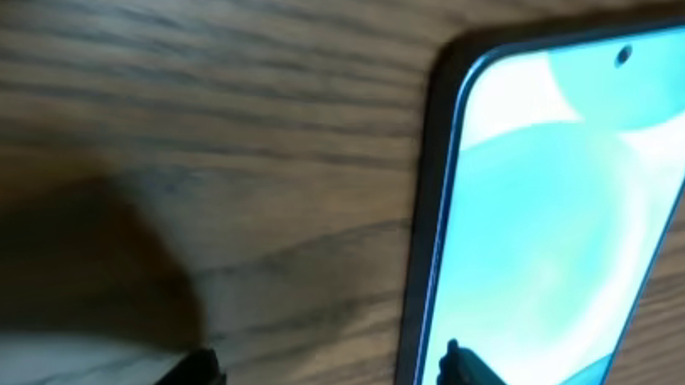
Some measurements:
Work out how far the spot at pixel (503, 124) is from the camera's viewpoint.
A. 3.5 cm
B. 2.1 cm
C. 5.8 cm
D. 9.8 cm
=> D
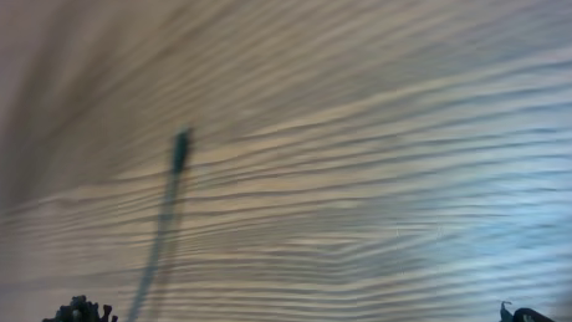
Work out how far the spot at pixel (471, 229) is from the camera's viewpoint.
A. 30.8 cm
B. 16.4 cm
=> B
